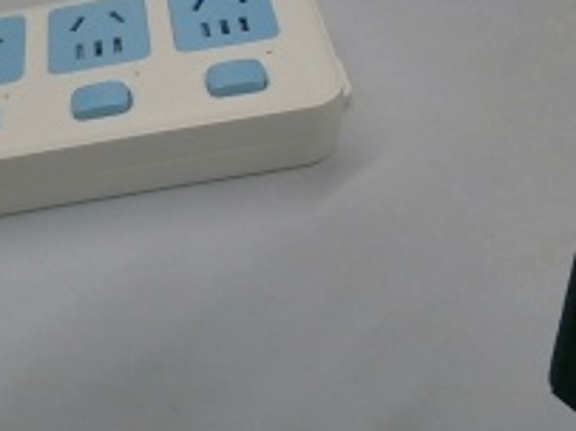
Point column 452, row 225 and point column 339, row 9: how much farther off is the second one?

Around 0.059 meters

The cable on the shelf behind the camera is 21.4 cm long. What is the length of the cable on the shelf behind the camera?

The cable is 21.4 cm long.

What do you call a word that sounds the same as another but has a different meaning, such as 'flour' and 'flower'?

It is called a homophone.

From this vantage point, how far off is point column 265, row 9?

Around 0.210 meters

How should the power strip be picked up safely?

Grip its outer casing, keeping clear of the sockets.

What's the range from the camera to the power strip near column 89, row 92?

Around 0.186 meters

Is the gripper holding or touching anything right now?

No, nothing appears to be held or touched by the gripper.

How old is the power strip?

I can't tell its age from a photo.

